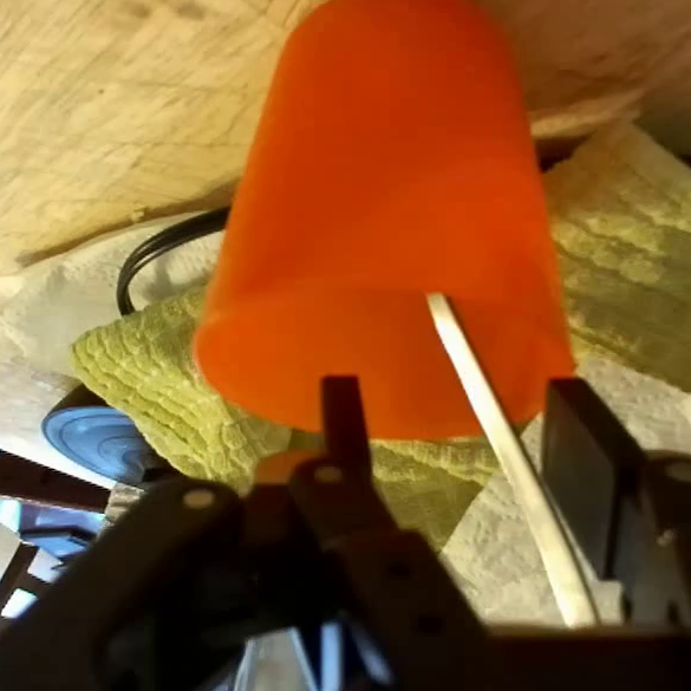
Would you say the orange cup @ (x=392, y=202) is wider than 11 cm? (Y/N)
N.

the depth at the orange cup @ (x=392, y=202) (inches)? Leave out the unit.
6.0

